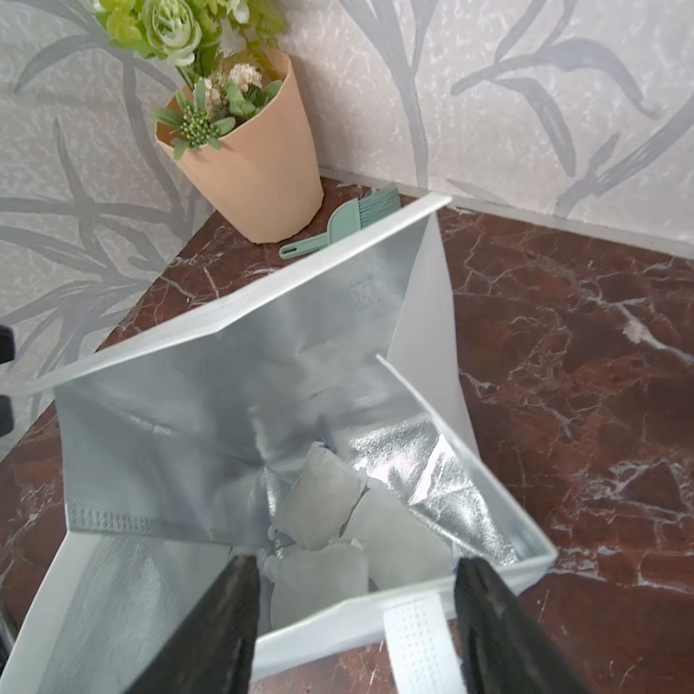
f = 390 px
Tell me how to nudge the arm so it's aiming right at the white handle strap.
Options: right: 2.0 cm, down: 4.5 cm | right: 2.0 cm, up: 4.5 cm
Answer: right: 2.0 cm, down: 4.5 cm
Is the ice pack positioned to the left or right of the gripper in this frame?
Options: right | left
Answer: left
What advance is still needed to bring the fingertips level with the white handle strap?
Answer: 1.0 cm
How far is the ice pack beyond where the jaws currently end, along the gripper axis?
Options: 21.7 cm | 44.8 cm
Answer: 21.7 cm
